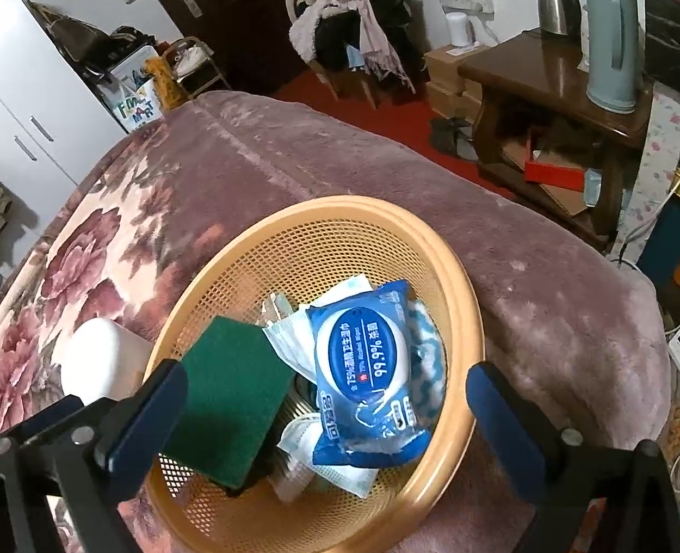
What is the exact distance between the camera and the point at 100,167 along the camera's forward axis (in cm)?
99.1

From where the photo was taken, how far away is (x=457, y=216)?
1.167ft

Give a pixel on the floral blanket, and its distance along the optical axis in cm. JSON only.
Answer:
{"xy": [272, 145], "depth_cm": 56.2}

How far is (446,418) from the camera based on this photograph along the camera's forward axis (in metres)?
0.12

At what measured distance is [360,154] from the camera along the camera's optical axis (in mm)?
481

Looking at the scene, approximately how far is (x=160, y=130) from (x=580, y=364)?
1.25 m

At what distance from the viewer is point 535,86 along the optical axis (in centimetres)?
60.1

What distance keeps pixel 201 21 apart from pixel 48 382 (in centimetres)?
224.5

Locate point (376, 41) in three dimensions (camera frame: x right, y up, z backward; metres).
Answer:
(0.166, 0.970, -1.140)

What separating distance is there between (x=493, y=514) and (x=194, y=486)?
230 mm

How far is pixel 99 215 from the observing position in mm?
800

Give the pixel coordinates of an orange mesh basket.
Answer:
[464, 282]

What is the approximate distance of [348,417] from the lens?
6.69 inches

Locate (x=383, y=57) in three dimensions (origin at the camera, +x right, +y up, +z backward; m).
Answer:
(0.195, 0.922, -1.198)

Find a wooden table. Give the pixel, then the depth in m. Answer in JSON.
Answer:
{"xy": [545, 74], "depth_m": 0.618}

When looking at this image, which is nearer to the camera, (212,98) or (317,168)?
(317,168)

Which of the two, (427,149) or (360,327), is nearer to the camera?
(360,327)

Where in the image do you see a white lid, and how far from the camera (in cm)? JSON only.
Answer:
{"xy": [102, 357], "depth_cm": 24.2}

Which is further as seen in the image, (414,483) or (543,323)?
(543,323)

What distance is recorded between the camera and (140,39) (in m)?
1.26

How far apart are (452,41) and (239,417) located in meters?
1.56
